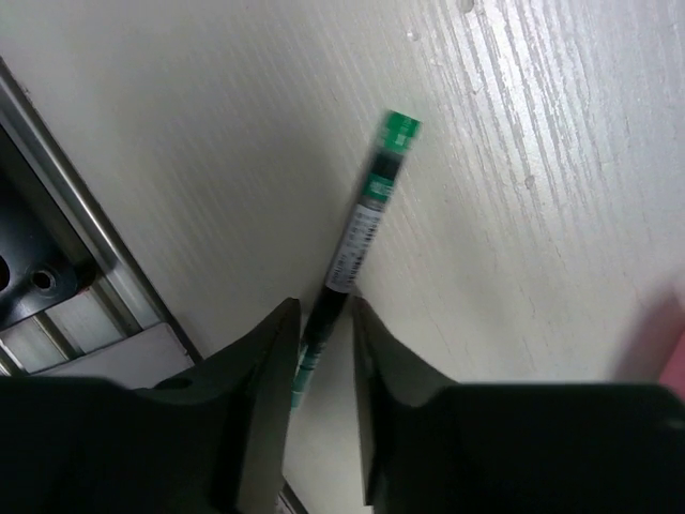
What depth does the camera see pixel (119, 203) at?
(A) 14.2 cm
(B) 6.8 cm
(A) 14.2 cm
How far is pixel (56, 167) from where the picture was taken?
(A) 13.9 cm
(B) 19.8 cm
(A) 13.9 cm
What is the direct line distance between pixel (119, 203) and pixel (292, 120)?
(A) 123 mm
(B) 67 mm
(B) 67 mm
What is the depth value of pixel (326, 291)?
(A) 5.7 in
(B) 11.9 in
(A) 5.7 in
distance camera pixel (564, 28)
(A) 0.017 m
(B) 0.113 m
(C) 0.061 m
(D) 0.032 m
(B) 0.113 m
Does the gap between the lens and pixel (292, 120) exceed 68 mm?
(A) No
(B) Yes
(B) Yes
